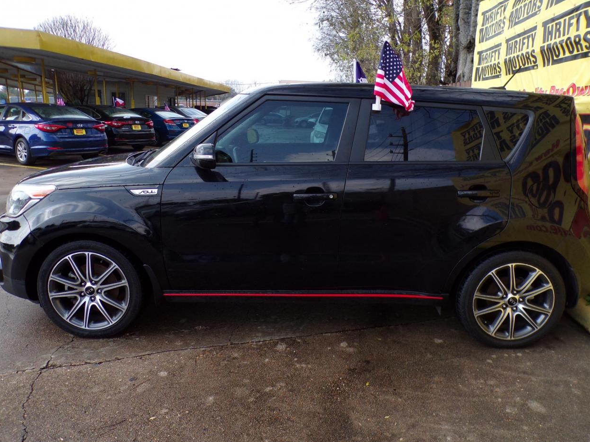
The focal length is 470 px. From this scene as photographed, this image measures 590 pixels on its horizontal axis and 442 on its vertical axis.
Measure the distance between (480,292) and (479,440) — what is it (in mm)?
1153

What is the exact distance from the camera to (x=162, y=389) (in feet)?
9.60

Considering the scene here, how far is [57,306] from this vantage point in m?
3.47

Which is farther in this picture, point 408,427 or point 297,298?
point 297,298

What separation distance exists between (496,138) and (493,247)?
30.6 inches

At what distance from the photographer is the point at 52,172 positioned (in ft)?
12.1

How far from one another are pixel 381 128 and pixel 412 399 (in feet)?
5.94

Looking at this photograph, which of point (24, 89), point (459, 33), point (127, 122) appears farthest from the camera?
point (24, 89)

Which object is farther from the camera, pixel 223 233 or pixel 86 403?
pixel 223 233

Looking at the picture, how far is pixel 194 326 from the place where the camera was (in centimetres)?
374

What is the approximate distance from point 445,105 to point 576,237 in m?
1.31

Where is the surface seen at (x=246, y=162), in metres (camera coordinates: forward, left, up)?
(3.30, 0.34, 0.42)

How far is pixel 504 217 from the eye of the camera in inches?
126

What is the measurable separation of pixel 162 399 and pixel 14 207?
1.84 metres

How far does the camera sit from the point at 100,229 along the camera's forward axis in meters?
3.28

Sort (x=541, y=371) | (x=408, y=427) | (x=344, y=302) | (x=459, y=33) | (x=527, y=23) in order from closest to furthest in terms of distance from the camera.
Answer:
1. (x=408, y=427)
2. (x=541, y=371)
3. (x=344, y=302)
4. (x=527, y=23)
5. (x=459, y=33)

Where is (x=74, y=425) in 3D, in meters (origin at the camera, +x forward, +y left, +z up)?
(2.59, 1.21, -1.12)

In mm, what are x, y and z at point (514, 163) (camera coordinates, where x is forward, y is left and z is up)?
(3228, -1535, 404)

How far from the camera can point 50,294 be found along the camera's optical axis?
11.3 feet

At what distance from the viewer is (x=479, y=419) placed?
267 cm

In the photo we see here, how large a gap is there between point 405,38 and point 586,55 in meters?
11.2

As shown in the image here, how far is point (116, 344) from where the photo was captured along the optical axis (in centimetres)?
345
